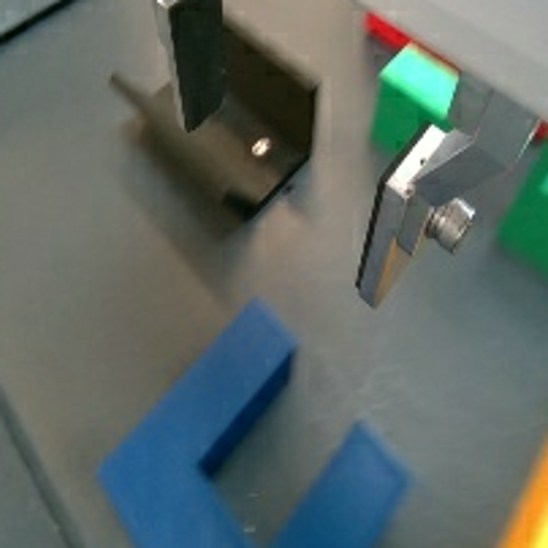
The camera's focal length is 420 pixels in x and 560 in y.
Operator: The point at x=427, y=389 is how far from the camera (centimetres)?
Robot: 23.6 cm
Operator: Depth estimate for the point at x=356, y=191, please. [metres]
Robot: 0.297 m
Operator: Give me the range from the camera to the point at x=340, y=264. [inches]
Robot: 10.7 in
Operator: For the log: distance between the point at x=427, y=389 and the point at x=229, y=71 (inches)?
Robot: 8.6 in
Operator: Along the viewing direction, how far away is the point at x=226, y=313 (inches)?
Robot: 10.0 in
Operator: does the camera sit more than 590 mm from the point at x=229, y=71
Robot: No
